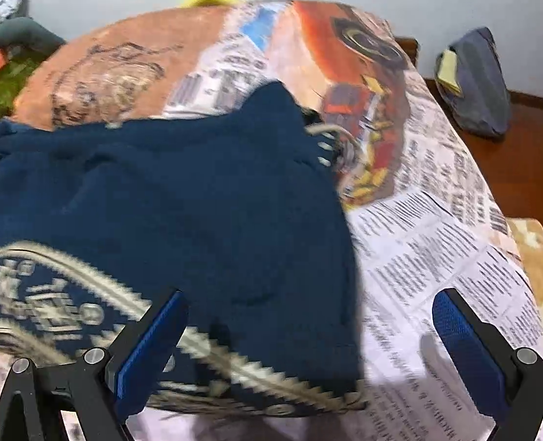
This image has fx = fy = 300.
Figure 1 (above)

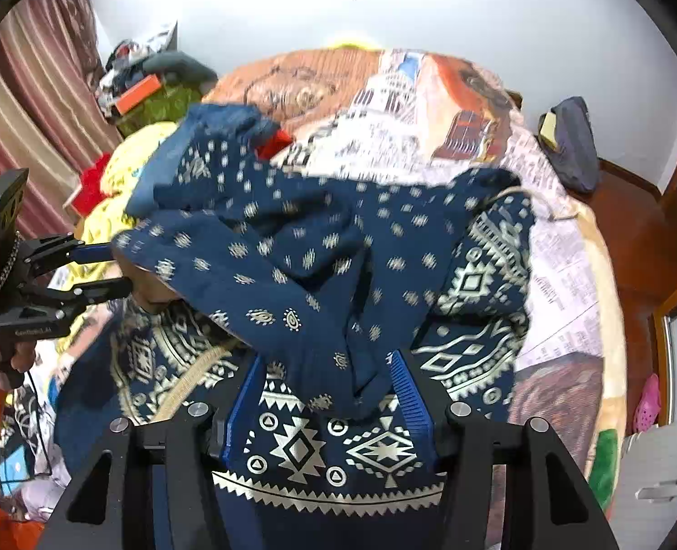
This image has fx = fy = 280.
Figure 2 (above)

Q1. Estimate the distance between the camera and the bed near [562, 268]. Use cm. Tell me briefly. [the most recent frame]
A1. Estimated at 20.5 cm.

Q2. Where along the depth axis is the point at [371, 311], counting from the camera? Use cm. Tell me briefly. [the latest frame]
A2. Depth: 18.0 cm.

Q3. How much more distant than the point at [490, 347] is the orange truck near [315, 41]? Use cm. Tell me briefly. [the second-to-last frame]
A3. My estimate is 34.4 cm.

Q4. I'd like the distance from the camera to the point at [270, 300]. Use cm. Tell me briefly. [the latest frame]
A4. 13.5 cm or so.

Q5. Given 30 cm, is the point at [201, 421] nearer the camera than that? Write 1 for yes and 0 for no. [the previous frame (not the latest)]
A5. 1

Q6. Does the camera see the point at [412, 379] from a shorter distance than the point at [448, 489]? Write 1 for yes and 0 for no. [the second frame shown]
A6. 0

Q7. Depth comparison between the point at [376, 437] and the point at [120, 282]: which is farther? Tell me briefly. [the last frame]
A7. That's the point at [120, 282].

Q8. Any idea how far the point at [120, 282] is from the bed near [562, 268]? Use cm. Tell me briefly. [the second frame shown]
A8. approx 38.6 cm

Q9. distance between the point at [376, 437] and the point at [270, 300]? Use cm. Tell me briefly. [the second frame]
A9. Straight line: 9.5 cm.

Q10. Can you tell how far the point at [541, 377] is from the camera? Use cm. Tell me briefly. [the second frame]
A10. It's about 15.8 cm away.

